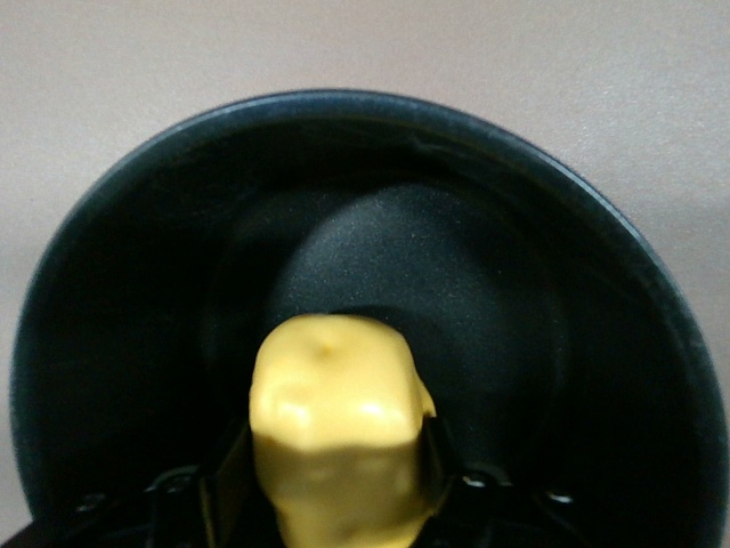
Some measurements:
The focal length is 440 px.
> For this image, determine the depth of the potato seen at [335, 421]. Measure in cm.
About 13.7 cm
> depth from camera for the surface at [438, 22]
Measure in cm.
About 16.1 cm
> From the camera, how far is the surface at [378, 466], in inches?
About 5.4 in
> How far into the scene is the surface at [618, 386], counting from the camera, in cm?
About 12.9 cm
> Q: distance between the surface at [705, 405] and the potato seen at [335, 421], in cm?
About 9.4 cm
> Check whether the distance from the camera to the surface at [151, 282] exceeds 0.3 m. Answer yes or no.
No
